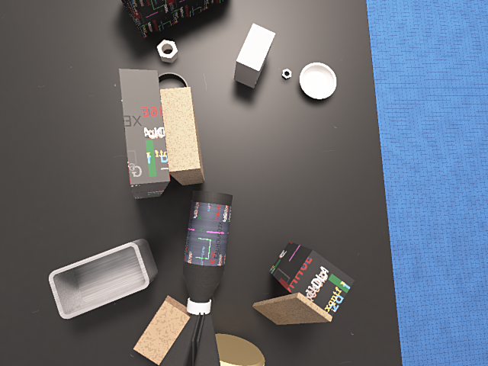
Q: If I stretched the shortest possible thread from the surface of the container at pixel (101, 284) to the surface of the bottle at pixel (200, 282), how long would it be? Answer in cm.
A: 3.6
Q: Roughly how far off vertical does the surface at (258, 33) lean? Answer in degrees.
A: 90
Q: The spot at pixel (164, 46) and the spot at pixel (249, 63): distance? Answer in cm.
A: 13.7
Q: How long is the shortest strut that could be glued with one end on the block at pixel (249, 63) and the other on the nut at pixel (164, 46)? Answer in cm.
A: 8.9
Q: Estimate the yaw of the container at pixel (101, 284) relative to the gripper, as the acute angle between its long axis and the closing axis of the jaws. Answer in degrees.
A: 21
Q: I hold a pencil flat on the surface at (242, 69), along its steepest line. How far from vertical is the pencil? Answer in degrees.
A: 0
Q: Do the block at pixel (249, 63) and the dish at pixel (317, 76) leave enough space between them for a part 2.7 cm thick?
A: Yes
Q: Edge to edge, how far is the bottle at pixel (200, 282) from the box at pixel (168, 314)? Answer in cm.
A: 0.6
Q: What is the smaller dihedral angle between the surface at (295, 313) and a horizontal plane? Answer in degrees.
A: 64
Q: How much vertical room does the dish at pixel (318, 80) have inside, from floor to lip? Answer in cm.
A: 0.9
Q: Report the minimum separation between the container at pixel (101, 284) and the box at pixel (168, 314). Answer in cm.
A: 3.0
